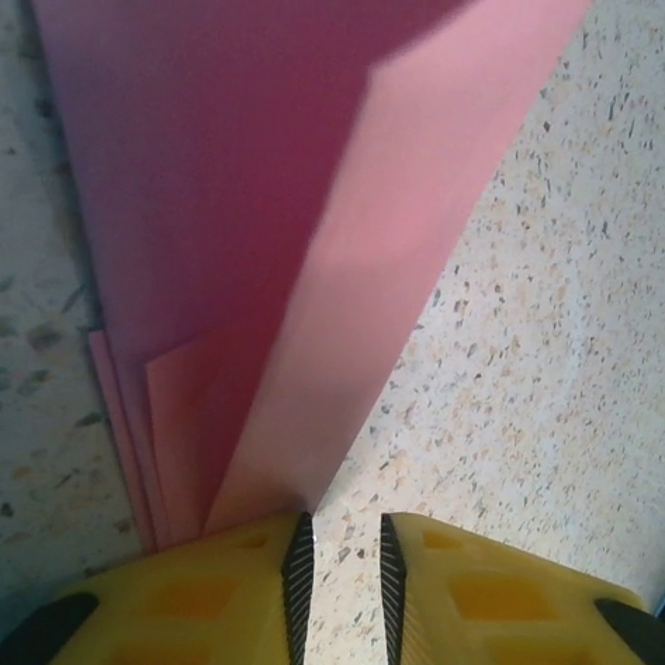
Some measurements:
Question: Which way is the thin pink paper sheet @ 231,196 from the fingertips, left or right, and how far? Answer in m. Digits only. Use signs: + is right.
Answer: -0.012

